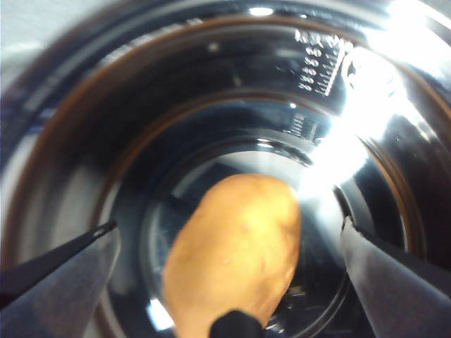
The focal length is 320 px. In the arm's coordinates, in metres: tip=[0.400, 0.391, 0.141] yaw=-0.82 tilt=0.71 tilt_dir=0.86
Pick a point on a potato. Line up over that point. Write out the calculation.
Potato: at (236, 253)
Spot straight below the gripper: (232, 232)
Offset right in the image ~ 0.002 m
Offset up in the image ~ -0.010 m
Image right, in the arm's axes = (cos(yaw), sin(yaw)) = (cos(-0.82), sin(-0.82)) = (0.682, -0.731)
Image up, in the arm's axes = (-sin(yaw), cos(yaw)) = (0.731, 0.682)
Move = offset right * image right + offset up * image up = 0.002 * (0.682, -0.731) + (-0.010) * (0.731, 0.682) = (-0.006, -0.008) m
Target = tip + move = (0.400, 0.391) + (-0.006, -0.008) = (0.394, 0.383) m
Distance to move = sqrt((-0.006)**2 + (-0.008)**2) = 0.010 m
Lined up before the move (within 0.02 m)? 0.010 < 0.02, so yes
